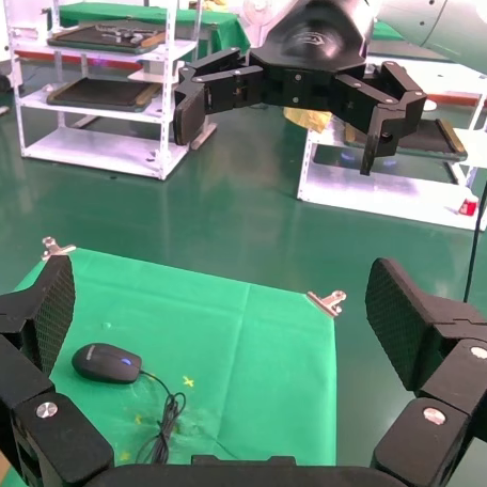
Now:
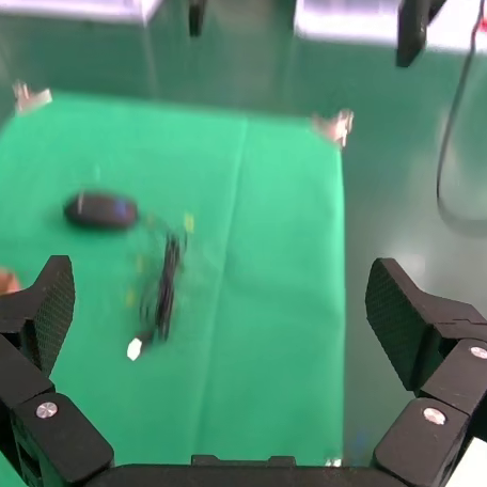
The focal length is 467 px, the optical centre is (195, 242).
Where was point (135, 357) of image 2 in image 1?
out of view
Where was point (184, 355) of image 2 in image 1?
out of view
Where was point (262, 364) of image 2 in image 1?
out of view
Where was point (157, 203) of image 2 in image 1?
[161, 371]
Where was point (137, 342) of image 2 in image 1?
out of view
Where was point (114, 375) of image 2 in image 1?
out of view
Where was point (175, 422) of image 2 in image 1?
out of view
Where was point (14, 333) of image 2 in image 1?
on the gripper
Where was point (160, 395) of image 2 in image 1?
out of view
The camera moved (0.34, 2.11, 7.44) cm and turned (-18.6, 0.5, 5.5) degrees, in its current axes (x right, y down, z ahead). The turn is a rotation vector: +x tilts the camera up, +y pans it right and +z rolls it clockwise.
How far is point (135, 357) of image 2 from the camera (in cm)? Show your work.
Match in image 1: out of view, so can't triangulate
Depth by eye ≈ 53.6 cm
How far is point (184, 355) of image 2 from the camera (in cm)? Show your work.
Match in image 1: out of view, so can't triangulate
Depth by eye ≈ 53.8 cm
